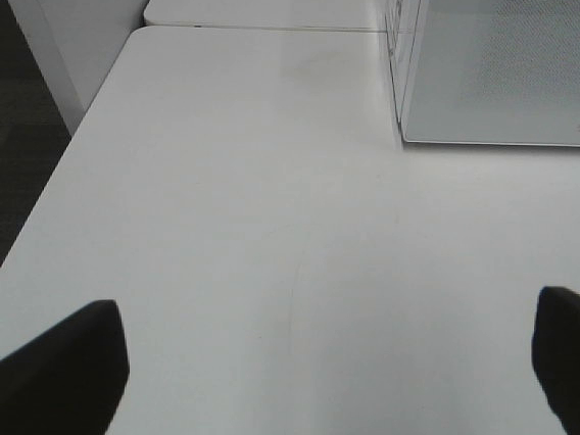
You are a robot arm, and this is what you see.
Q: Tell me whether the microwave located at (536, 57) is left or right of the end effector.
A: right
